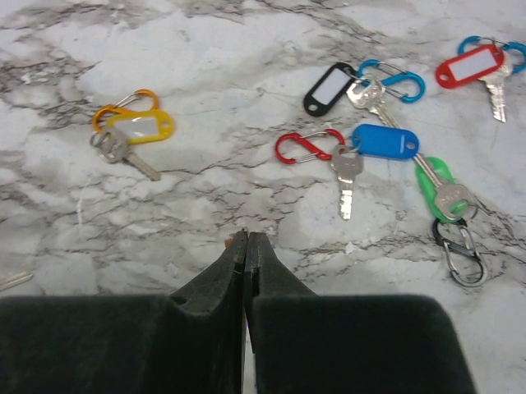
(1) Going by the photo, to move the shiny orange carabiner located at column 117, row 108 to where the red-tagged key located at column 479, row 61 is, would you go right or left?
Solution: right
(2) Which horizontal direction does the silver key located at column 348, row 167 take toward the shiny orange carabiner in this image, right or left?
Solution: left
(3) In the image, should the red-tagged key located at column 479, row 61 move up or down to reach the silver key located at column 348, row 167?
Solution: down
(4) Can you confirm whether the red-tagged key located at column 479, row 61 is wider than 1.4 in? True or false?
Solution: False
